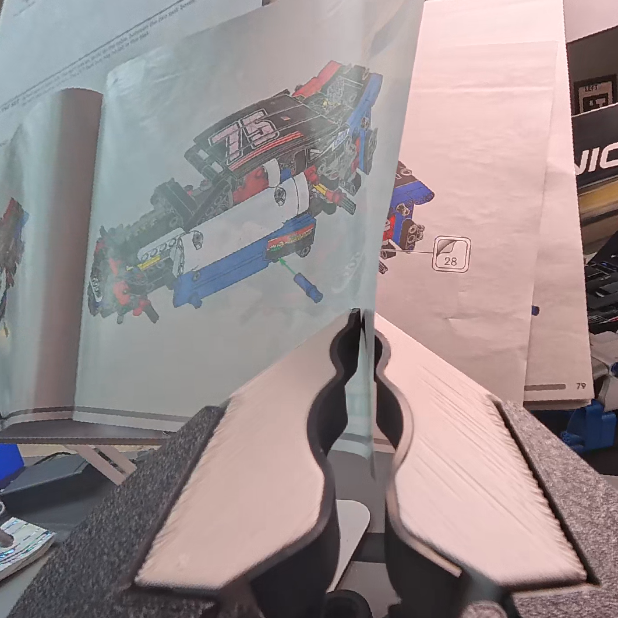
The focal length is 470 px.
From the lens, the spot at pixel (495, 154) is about 20.6 cm away.
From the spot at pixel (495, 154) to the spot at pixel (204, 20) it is 18.1 cm.
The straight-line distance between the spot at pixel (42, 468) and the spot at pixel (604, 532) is 70.5 cm.
